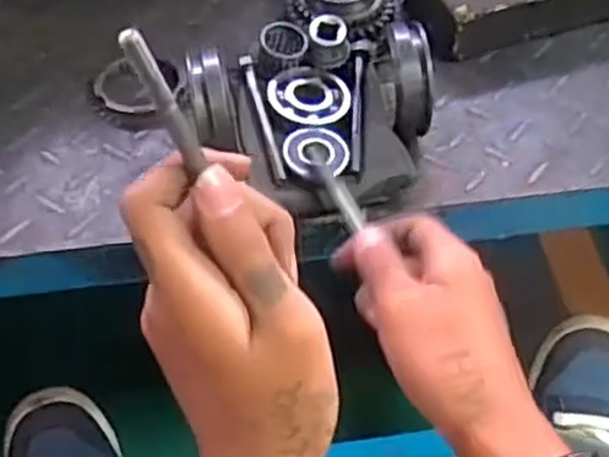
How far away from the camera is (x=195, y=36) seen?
61.6 centimetres

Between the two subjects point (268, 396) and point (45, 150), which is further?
point (45, 150)

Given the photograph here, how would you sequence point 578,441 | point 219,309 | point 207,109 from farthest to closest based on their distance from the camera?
1. point 578,441
2. point 207,109
3. point 219,309

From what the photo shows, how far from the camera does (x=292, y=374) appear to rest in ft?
1.064

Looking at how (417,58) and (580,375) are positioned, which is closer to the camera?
(417,58)

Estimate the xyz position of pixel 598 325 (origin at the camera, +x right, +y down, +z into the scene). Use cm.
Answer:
(29.4, 9.7, 83.8)

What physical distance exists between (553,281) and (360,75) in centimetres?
79.8

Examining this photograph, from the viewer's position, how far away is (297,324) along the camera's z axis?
326 mm

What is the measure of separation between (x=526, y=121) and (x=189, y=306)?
1.061ft

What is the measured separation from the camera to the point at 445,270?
0.422m

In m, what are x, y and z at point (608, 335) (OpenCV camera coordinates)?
(0.303, 0.106, 0.836)

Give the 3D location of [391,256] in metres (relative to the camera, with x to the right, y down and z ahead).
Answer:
(0.045, 0.015, 0.440)

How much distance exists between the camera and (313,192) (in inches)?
19.79

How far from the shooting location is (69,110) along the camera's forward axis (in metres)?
0.566

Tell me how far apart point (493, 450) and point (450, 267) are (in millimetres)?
95

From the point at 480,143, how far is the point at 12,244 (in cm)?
29.8

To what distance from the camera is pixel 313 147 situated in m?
0.505

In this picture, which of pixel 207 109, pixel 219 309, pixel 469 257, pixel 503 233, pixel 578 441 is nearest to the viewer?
pixel 219 309

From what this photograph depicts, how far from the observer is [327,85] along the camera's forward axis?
0.546 metres

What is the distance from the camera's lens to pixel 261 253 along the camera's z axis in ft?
1.064

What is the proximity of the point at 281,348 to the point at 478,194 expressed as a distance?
24.0 cm

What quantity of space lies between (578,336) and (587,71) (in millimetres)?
338

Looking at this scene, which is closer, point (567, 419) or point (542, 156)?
point (542, 156)
